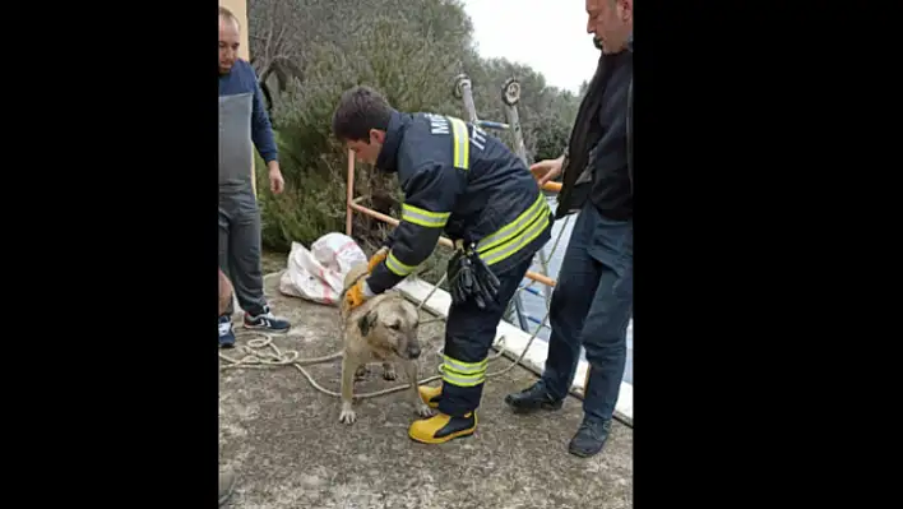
(1) Find the true width of the yellow rubber boot at pixel (443, 427). Measure in metres. Answer in a sentence.
Solution: To fit around the yellow rubber boot at pixel (443, 427), the fingers should spread 0.12 m.
(2) Any idea how wide the dark sneaker at pixel (533, 399) is (metres)? Answer in a sentence.
Solution: Width-wise, the dark sneaker at pixel (533, 399) comes in at 0.11 m.
(3) how far is it the firefighter at pixel (458, 209) to the firefighter trousers at pixel (473, 343)
Measure in metres. Answer in a sentence.
Solution: The 3D distance between the firefighter at pixel (458, 209) and the firefighter trousers at pixel (473, 343) comes to 0.55 m.
(4) Length of the straight line joining the dark sneaker at pixel (533, 399) and the yellow rubber boot at pixel (443, 427) (metres)? Answer in a sentence.
Solution: The straight-line distance between the dark sneaker at pixel (533, 399) and the yellow rubber boot at pixel (443, 427) is 0.48 m.
